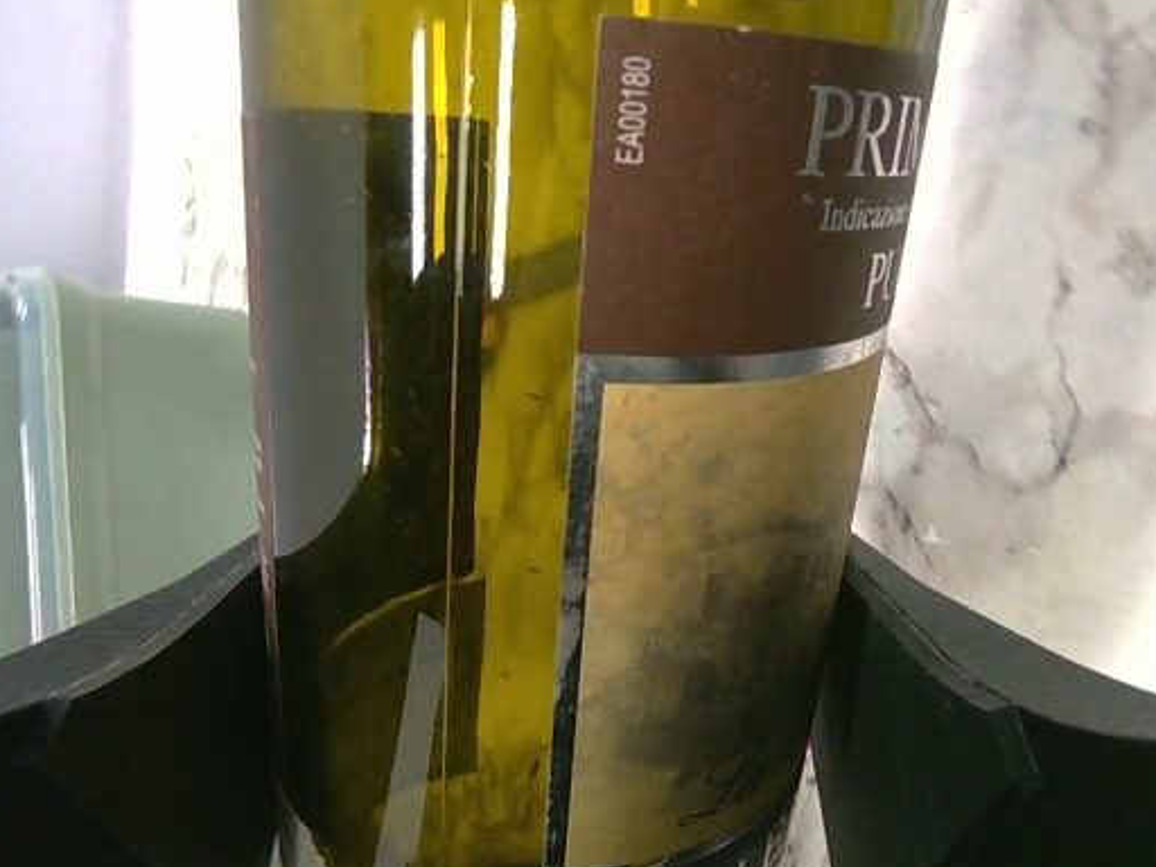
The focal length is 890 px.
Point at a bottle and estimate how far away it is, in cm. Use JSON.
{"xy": [585, 123], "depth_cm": 6.9}
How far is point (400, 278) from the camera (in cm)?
7.6
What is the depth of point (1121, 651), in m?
0.218
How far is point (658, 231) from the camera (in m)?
0.073
